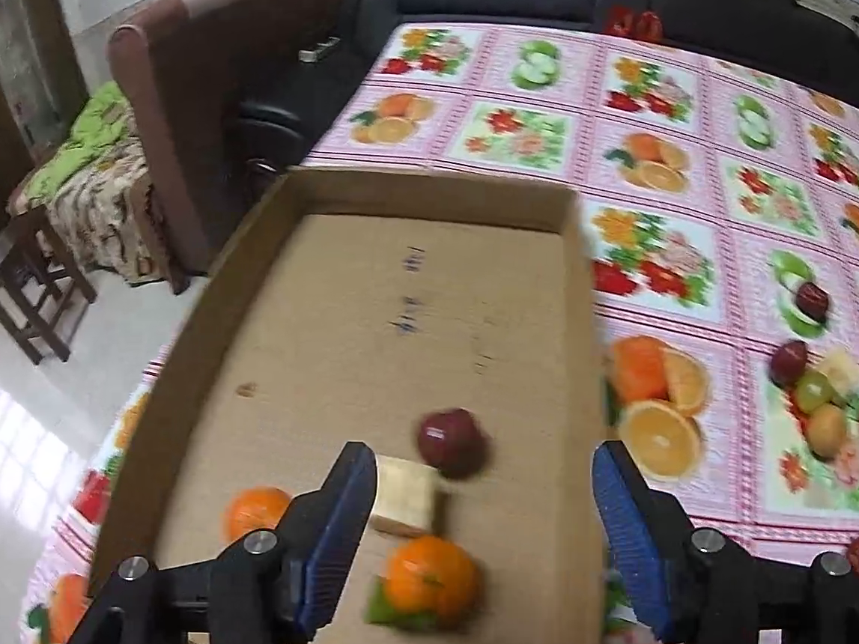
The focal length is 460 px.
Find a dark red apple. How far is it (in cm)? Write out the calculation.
Location: (450, 440)
Edges: (418, 452), (484, 435)
Apparent span = √((484 - 418)² + (452 - 435)²) = 68 px
Actual span ≈ 2.9 cm
Depth = focal length · actual span / apparent span = 460 · 2.9 / 68 = 19.6 cm
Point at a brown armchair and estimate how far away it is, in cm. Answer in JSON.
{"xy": [183, 55], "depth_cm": 84.8}
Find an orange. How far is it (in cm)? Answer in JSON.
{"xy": [433, 575], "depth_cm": 14.8}
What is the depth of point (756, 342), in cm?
25.9
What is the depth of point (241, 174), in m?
1.236
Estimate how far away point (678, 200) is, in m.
0.344
